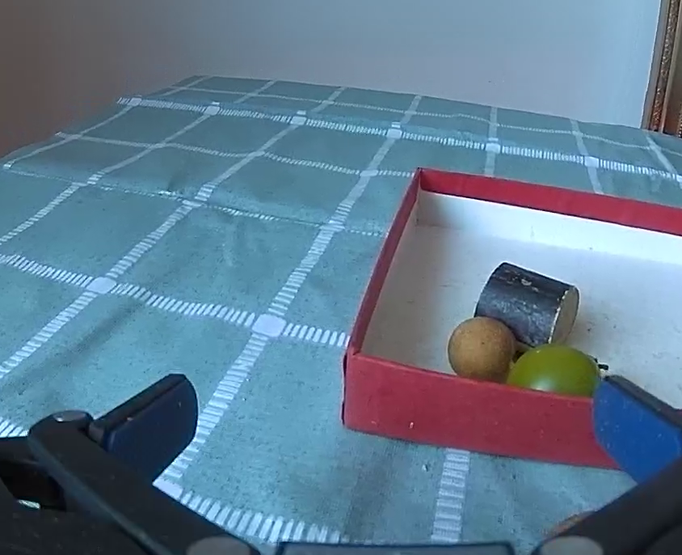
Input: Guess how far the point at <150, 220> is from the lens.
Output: Roughly 0.345 m.
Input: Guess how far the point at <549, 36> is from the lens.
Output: Roughly 0.803 m.
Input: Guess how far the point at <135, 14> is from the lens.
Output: Roughly 0.801 m.
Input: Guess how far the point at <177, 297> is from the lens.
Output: Roughly 0.282 m.
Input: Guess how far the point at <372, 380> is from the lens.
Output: Roughly 0.191 m.
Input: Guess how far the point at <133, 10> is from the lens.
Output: Roughly 0.798 m.
